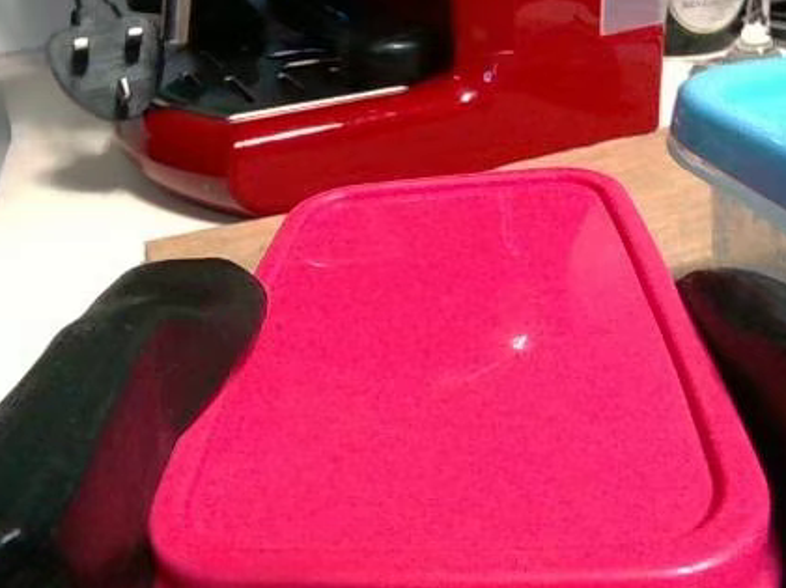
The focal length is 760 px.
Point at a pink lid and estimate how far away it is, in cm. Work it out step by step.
Pixel: (473, 452)
Opposite edges: (208, 414), (734, 414)
Span in pixels = 734 - 208 = 526 px
True span ≈ 5.8 cm
Depth = focal length * true span / span in pixels = 760 * 5.8 / 526 = 8.4 cm
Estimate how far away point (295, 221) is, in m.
0.139
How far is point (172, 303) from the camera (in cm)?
8.8
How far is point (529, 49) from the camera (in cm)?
31.4
